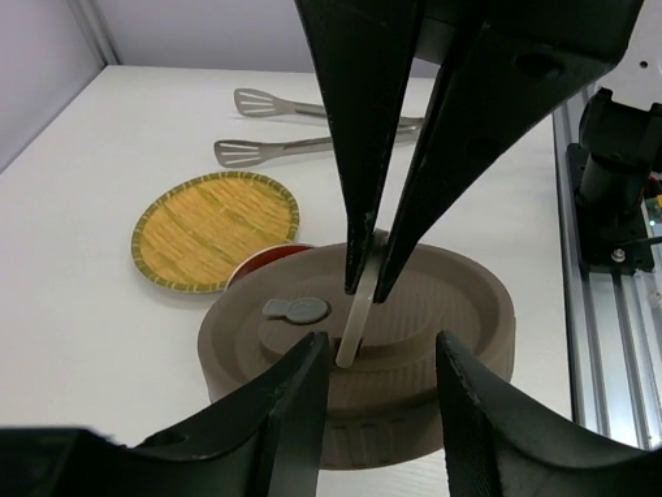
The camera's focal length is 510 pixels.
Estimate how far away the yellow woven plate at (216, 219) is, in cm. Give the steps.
Actual size ~ 17.6 cm
Edges: (145, 275), (277, 182)
Size in the image = sqrt((277 - 145)**2 + (275 - 182)**2) = 161 px
Depth = focal length * actual size / size in the image = 510 * 17.6 / 161 = 55.8 cm
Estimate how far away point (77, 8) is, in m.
0.783
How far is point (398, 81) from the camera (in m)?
0.102
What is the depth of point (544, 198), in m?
0.575
